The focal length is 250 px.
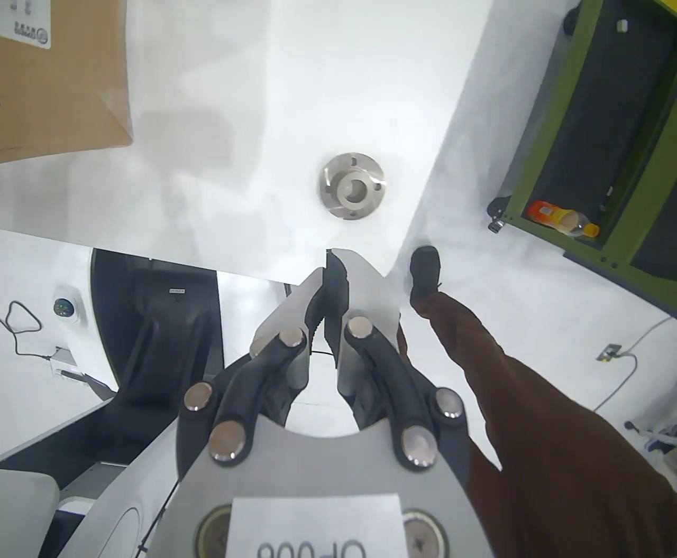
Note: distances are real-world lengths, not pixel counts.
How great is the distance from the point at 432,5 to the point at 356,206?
0.506 feet

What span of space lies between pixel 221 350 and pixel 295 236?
603 mm

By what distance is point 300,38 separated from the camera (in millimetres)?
174

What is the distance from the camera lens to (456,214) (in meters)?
0.881

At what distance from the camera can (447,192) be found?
2.776ft

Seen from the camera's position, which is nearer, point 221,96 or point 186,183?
point 221,96

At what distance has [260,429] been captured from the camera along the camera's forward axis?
0.061 m

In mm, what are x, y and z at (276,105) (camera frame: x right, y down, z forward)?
(-37, -131, 194)

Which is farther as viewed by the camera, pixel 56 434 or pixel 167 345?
pixel 167 345

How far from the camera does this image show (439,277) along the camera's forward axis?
100.1 cm

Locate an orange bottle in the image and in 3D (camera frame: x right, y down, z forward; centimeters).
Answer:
(563, 218), at (66.7, -15.0, 65.0)

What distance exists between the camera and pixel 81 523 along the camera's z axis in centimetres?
26.1

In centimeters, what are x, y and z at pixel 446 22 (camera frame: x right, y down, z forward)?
(9.0, -18.3, 16.8)

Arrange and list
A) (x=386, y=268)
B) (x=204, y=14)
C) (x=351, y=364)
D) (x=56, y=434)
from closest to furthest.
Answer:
(x=351, y=364)
(x=204, y=14)
(x=386, y=268)
(x=56, y=434)

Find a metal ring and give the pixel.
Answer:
[352, 186]

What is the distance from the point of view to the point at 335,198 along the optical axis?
0.695ft

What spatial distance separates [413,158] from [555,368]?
171.8cm

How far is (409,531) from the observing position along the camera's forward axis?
4.5cm

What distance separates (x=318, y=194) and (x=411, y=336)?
3.453 feet
